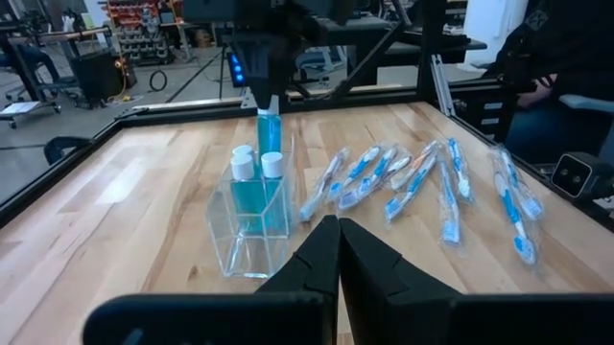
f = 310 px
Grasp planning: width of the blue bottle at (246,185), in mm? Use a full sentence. A grasp on the blue bottle at (246,185) requires a jaw opening of about 32 mm.
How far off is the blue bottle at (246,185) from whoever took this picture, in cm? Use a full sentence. The camera is separated from the blue bottle at (246,185) by 31.0 cm.
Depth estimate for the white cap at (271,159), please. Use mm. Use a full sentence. Measured from the camera, the white cap at (271,159) is 306 mm away.
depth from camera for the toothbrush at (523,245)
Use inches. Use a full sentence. The toothbrush at (523,245) is at a depth of 11.2 in.
